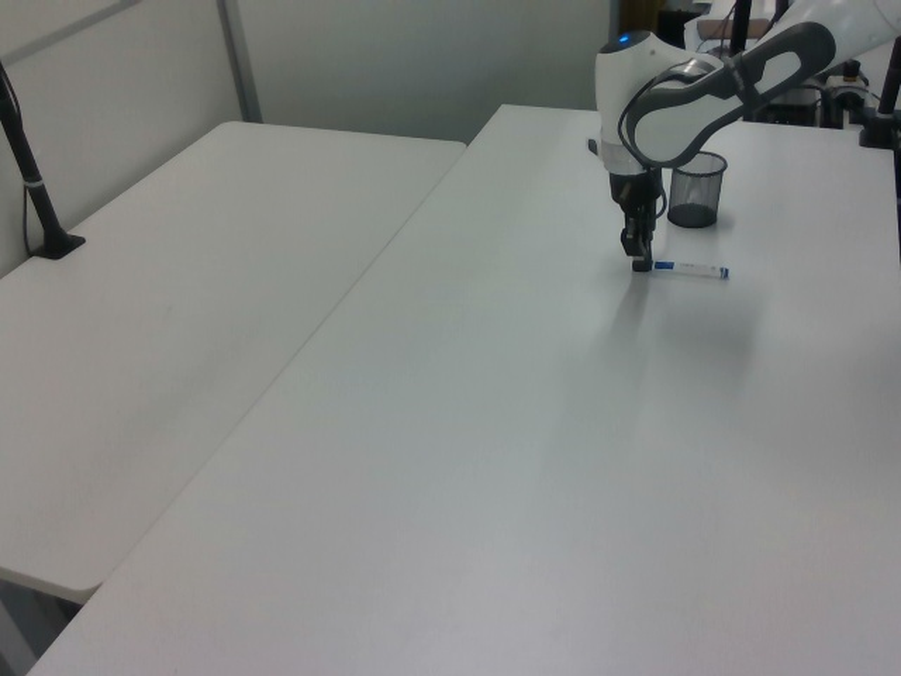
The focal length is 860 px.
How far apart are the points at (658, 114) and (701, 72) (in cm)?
10.3
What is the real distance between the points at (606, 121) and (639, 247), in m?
0.194
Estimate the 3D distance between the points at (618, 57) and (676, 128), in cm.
14.6
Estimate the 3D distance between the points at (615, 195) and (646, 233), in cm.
7.9
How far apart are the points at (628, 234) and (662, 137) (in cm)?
22.3
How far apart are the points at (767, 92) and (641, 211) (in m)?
0.305
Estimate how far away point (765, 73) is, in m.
0.967
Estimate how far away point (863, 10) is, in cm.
91.5
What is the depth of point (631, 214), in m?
1.256
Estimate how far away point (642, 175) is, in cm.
122.5
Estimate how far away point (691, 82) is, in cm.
106.7
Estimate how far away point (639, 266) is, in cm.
132.5
